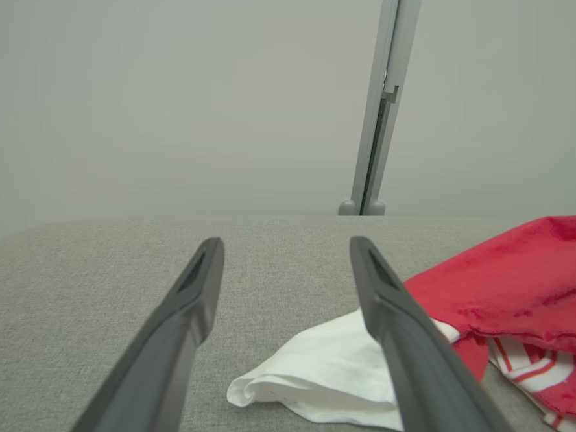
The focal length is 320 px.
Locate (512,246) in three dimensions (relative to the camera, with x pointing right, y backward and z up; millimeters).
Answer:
(190, -263, -26)

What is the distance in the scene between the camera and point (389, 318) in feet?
0.250

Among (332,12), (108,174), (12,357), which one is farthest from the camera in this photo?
(108,174)

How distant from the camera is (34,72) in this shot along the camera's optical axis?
1.978 ft

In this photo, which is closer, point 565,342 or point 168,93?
point 565,342

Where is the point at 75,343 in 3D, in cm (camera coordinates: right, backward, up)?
(-15.8, -23.4, -9.5)

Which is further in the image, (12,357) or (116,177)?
(116,177)

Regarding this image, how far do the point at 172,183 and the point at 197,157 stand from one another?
0.089 metres

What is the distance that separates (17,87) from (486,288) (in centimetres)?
82.7

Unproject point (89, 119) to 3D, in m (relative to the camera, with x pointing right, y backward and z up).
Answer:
(-0.404, -0.653, 0.197)

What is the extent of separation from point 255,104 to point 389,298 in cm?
64.5

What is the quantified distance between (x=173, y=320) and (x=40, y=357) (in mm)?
224

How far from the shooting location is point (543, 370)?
20.6 cm

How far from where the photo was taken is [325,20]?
1.972 feet

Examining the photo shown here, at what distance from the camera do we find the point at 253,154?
71.5cm

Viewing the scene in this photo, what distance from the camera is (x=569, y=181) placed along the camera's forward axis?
2.602 ft

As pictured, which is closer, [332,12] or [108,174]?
[332,12]

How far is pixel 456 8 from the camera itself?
0.600 m

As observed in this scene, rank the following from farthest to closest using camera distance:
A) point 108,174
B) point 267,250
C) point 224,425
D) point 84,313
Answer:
1. point 108,174
2. point 267,250
3. point 84,313
4. point 224,425

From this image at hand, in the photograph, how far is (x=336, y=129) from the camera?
70.3 centimetres

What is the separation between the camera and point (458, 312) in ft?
0.677

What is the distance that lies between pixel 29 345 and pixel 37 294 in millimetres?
65

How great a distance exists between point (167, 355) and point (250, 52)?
65.1 centimetres
